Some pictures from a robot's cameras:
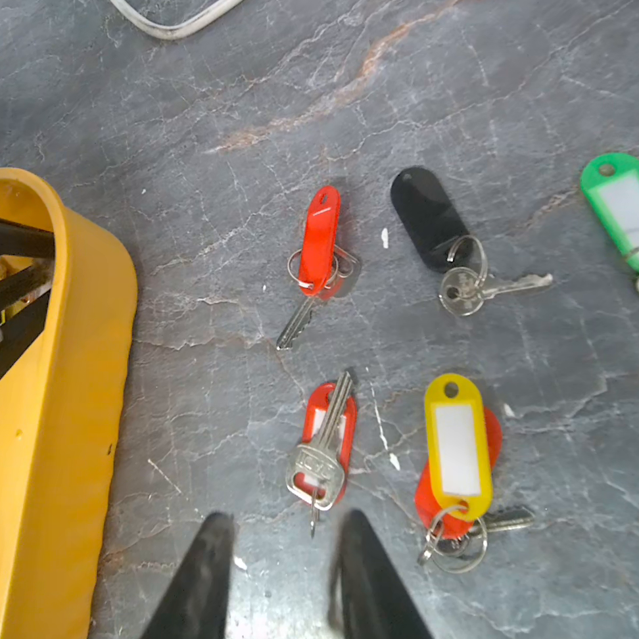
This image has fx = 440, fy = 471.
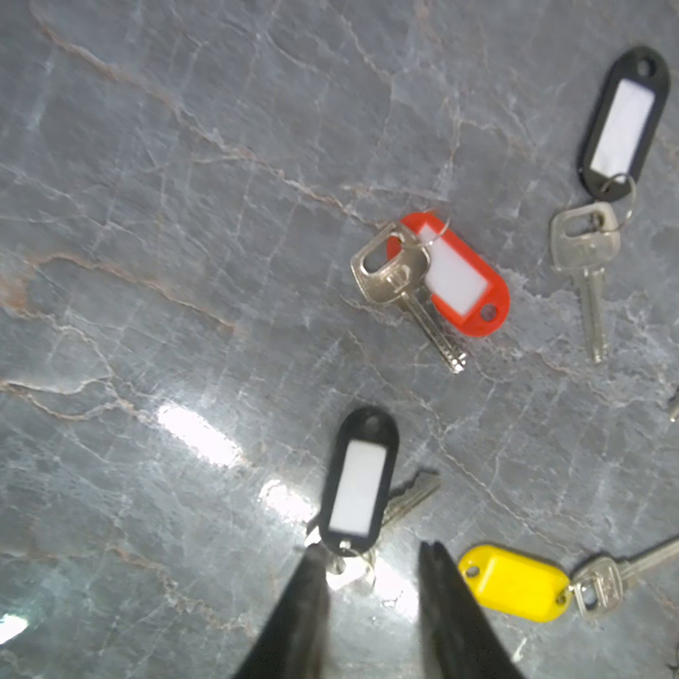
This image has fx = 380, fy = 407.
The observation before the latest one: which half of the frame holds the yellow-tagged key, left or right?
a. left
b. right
b.
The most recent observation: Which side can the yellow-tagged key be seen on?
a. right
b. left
a.
